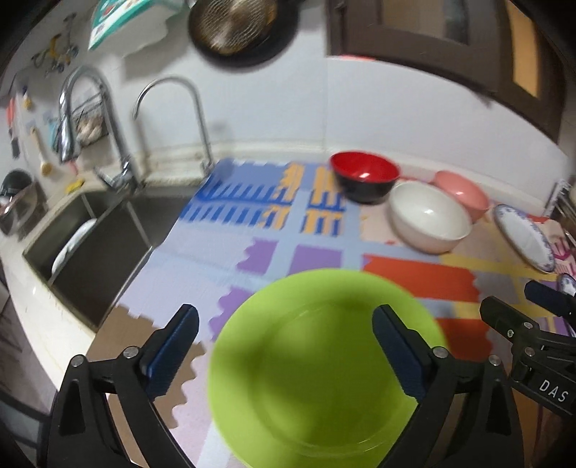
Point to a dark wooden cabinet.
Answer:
(449, 43)

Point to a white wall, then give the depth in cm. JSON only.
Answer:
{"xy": [270, 107], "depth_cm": 39.0}

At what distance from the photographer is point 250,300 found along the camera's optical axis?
210mm

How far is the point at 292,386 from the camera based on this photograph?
6.36 inches

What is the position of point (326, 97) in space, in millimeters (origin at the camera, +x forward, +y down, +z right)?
(351, -283, 78)

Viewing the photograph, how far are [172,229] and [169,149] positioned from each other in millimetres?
305

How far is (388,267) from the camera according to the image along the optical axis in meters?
0.26

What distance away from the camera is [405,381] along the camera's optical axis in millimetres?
66

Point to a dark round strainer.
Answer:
[230,25]

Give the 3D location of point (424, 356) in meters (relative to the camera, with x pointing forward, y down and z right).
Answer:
(0.062, 0.041, 0.052)

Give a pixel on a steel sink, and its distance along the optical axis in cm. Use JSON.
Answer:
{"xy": [107, 245], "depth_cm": 34.2}

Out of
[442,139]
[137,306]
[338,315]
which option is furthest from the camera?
[442,139]

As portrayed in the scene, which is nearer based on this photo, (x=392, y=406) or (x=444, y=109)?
(x=392, y=406)

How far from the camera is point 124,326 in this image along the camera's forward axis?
8.10 inches

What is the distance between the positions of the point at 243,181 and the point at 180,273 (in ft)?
0.77

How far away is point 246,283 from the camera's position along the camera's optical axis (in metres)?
0.25

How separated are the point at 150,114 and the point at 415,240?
2.126 ft

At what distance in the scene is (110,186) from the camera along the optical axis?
40.6 centimetres

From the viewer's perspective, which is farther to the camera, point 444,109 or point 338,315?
point 444,109

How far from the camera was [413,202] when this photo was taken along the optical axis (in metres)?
0.30

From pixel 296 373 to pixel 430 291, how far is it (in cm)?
18.4
